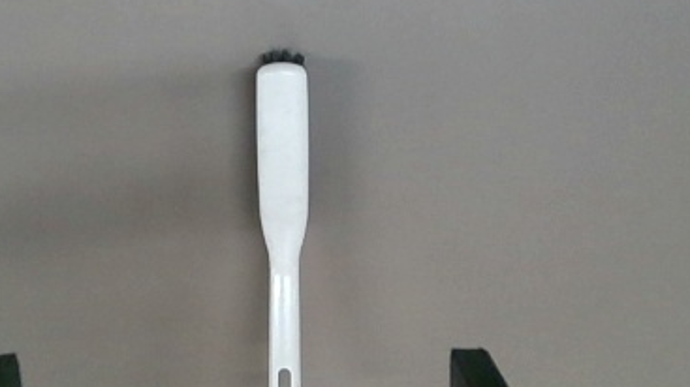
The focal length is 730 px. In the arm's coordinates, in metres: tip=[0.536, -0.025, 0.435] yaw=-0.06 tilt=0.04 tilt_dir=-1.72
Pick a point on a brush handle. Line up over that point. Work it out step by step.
Brush handle: at (286, 282)
Going straight down, the gripper lands at: (267, 96)
Gap right in the picture ≈ 0.014 m
Gap up in the picture ≈ -0.144 m
Picture right, in the arm's axes = (cos(yaw), sin(yaw)) = (cos(-0.06), sin(-0.06)) = (0.998, -0.060)
Picture up, in the arm's axes = (-sin(yaw), cos(yaw)) = (0.060, 0.998)
Move = gap right * picture right + gap up * picture up = 0.014 * (0.998, -0.060) + (-0.144) * (0.060, 0.998) = (0.005, -0.145) m
New position = tip + move = (0.536, -0.025) + (0.005, -0.145) = (0.541, -0.170) m
Distance to move = sqrt(0.005^2 + (-0.145)^2) = 0.145 m
Lined up already (within 0.02 m)? 0.145 >= 0.02, so no
